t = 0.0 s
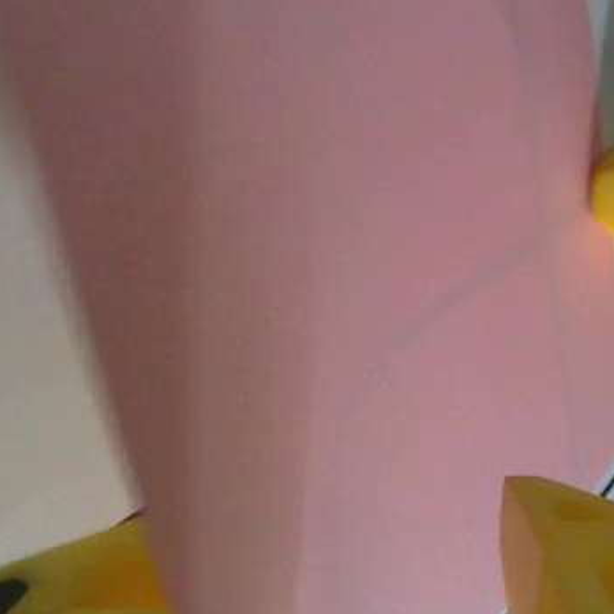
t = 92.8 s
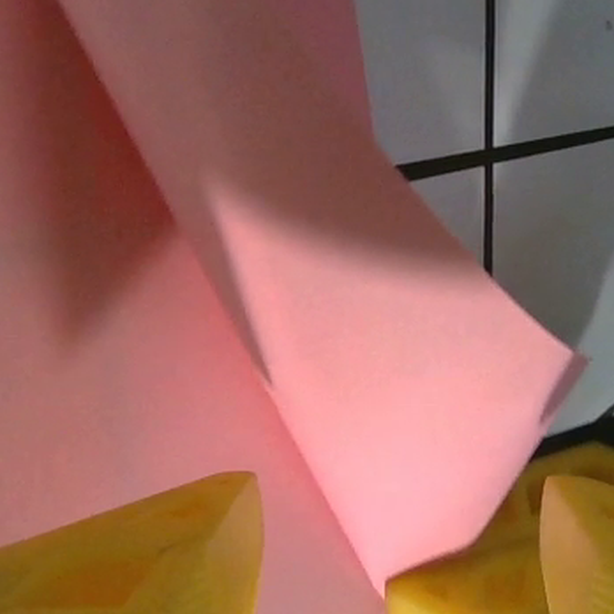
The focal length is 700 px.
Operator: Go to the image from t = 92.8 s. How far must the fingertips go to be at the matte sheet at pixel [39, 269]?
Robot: 6 cm
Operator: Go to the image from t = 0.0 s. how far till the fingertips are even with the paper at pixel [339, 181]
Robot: 6 cm
